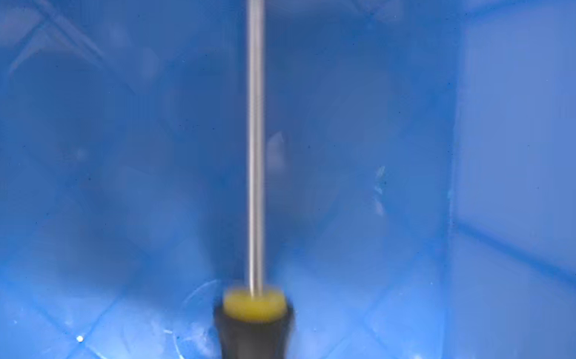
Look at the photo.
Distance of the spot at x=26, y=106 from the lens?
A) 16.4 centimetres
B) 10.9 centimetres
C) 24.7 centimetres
B

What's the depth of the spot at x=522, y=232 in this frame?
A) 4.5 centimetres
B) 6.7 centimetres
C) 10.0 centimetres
C

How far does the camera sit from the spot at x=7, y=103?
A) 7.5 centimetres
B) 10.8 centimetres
B

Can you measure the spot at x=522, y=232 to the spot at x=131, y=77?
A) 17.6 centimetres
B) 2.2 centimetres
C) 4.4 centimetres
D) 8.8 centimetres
D

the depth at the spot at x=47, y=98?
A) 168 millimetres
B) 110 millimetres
B

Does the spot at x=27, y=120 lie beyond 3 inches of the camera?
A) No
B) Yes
B

